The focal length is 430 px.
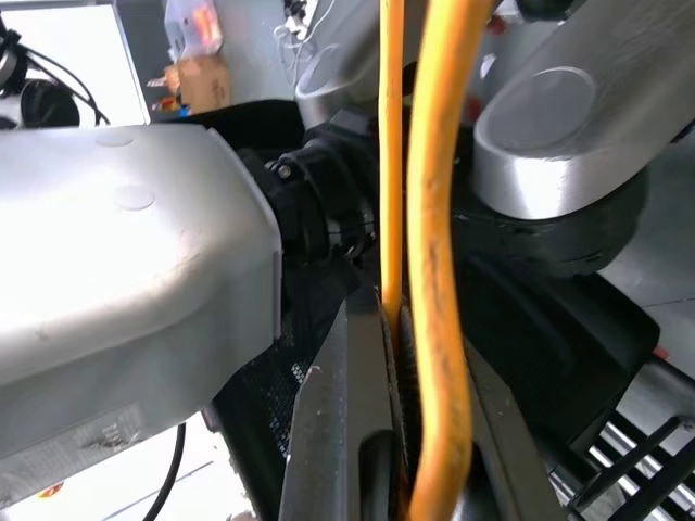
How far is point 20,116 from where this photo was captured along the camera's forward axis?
1.280ft

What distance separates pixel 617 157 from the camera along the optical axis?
209 mm

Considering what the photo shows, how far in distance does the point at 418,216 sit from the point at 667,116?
219 mm

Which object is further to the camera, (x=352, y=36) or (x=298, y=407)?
(x=352, y=36)

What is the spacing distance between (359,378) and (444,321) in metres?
0.02

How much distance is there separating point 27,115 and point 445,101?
46.5 cm

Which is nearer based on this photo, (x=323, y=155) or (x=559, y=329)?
(x=323, y=155)

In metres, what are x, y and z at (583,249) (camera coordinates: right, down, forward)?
(0.136, -0.006, 0.241)

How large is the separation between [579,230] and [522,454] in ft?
0.67

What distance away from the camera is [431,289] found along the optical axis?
0.208 ft

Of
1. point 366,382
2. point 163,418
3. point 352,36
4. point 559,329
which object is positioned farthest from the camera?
point 559,329

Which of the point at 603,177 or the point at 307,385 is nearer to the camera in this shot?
the point at 307,385

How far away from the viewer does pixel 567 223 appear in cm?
23.0

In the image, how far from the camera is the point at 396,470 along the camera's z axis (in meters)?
0.06

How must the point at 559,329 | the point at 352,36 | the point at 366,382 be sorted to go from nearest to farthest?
the point at 366,382
the point at 352,36
the point at 559,329

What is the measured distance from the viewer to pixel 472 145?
0.26 metres

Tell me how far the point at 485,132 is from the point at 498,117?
11mm

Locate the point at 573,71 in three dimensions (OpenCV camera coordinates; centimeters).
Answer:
(12.1, -10.0, 22.3)

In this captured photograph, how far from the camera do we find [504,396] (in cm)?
6.9

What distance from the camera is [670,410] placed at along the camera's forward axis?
2.888 ft

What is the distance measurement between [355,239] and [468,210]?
7.2cm

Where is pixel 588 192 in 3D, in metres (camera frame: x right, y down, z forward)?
(0.124, -0.034, 0.217)

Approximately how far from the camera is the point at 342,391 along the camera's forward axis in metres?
0.07
